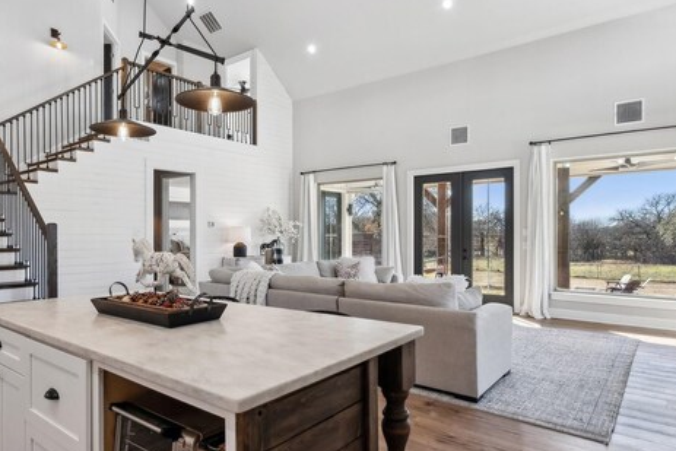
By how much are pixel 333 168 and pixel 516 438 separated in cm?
665

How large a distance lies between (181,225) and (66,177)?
2331 mm

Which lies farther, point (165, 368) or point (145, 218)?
point (145, 218)

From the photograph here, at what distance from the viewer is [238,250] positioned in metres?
8.11

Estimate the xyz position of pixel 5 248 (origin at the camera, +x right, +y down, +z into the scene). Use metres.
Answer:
(-3.68, 0.26, 4.62)

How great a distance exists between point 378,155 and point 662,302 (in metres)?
4.67

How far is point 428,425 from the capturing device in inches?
117

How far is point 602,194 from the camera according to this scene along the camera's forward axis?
21.7 feet

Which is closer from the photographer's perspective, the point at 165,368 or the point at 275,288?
the point at 165,368

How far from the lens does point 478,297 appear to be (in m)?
3.85

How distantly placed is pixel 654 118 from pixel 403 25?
364cm

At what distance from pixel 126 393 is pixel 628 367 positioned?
452 centimetres

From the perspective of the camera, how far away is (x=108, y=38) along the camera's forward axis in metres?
7.87

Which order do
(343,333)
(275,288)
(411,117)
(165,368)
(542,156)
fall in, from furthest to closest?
1. (411,117)
2. (542,156)
3. (275,288)
4. (343,333)
5. (165,368)

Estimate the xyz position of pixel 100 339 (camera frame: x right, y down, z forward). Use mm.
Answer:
(-857, 410, 1526)

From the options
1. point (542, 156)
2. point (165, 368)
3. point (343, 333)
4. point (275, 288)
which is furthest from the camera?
point (542, 156)

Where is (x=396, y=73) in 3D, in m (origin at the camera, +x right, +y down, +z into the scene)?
(1.01, -2.69, 8.10)

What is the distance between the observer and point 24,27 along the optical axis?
6.53m

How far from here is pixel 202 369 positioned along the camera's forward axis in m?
1.19

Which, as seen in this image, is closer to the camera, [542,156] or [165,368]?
[165,368]

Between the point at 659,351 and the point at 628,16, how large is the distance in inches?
167

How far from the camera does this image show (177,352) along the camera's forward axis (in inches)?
53.9

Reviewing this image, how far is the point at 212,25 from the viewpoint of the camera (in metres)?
8.54
